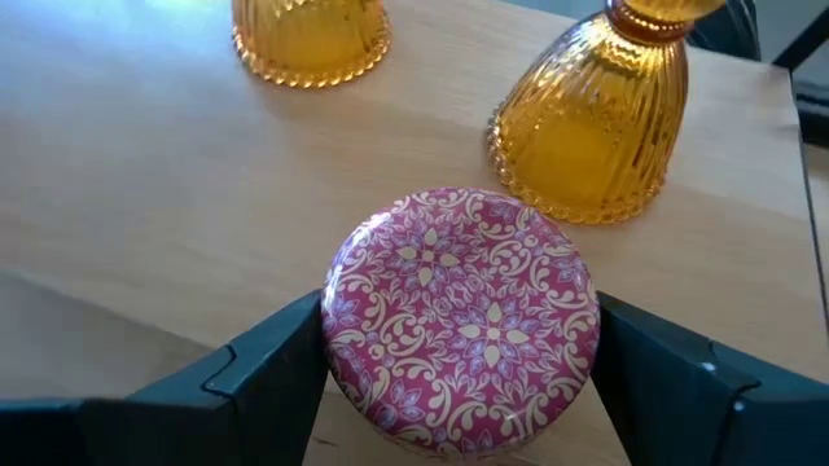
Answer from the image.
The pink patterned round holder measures 6 cm across.
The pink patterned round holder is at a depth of 9 cm.
